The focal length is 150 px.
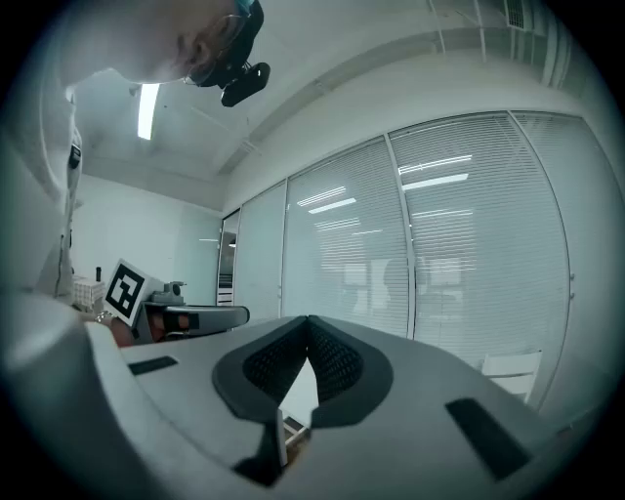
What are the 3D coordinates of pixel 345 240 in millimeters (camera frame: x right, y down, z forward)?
(237, -50, 1074)

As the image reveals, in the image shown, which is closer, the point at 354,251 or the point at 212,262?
the point at 354,251

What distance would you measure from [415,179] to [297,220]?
1040mm

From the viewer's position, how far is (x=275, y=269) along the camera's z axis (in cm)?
149.6

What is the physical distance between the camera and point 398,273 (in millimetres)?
818

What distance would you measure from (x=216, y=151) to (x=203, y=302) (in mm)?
2987

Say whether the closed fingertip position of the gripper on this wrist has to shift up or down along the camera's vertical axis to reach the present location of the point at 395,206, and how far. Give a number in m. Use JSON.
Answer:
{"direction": "up", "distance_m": 0.322}

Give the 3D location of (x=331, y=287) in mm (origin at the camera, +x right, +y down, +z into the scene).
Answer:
(139, 303, 1085)

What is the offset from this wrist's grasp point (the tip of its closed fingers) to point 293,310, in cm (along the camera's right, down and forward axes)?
(-17.2, 51.7, 117.1)

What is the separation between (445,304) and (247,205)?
2.532m

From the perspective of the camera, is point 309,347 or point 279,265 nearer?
point 309,347

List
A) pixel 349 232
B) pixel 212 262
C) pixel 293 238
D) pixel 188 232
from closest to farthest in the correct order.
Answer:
pixel 349 232 < pixel 293 238 < pixel 188 232 < pixel 212 262

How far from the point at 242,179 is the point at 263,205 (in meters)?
1.153

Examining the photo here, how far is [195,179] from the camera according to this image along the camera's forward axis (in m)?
2.493

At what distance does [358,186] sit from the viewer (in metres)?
1.060

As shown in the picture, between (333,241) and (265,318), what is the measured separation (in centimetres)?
115.0

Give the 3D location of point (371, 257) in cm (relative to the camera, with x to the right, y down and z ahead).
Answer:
(38.7, 6.5, 93.8)

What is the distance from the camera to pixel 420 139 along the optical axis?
787mm

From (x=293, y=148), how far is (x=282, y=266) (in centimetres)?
143.7

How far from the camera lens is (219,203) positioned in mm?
2925

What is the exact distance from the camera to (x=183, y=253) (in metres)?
2.251

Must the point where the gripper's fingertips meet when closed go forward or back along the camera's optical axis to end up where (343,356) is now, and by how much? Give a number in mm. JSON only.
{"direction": "back", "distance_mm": 36}

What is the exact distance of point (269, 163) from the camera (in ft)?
6.357

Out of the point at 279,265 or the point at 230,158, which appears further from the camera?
the point at 230,158

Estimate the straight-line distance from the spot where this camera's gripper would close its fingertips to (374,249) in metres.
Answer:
0.923

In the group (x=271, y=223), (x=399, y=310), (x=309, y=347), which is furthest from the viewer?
(x=271, y=223)

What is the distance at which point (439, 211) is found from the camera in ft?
2.307
